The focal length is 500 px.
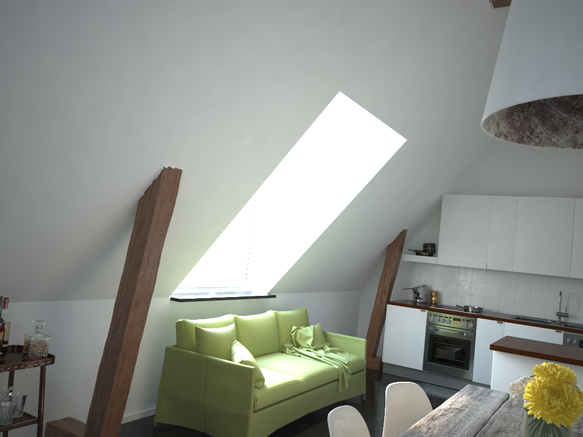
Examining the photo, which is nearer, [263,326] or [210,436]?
[210,436]

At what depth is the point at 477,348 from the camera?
5.85 m

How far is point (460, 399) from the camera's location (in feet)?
8.31

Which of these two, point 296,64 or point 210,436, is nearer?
point 296,64

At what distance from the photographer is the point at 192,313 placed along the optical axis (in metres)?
4.44

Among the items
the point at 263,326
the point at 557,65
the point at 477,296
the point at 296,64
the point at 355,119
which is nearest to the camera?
the point at 557,65

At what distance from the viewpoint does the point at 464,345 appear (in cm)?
593

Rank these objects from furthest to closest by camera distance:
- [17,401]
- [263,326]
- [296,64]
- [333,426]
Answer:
[263,326] → [296,64] → [17,401] → [333,426]

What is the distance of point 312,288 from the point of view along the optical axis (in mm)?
6132

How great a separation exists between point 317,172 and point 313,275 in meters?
1.29

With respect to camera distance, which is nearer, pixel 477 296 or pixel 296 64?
pixel 296 64

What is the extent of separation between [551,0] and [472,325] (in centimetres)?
494

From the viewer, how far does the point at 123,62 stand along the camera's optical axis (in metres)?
2.35

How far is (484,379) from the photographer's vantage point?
5771 mm

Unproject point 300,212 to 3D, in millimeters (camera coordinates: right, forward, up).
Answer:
(98, 5284, 63)

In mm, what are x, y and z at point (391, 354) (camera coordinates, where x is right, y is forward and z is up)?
(1262, 6377, -1715)

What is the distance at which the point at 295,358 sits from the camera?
464 cm

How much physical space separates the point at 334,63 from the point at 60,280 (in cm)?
224

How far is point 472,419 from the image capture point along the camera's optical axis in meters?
2.22

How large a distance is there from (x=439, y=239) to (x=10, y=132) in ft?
17.5

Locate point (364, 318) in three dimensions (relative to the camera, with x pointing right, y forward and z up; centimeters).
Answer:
(107, 741, -147)

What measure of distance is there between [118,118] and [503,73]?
1.82 metres

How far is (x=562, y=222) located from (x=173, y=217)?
14.9 feet
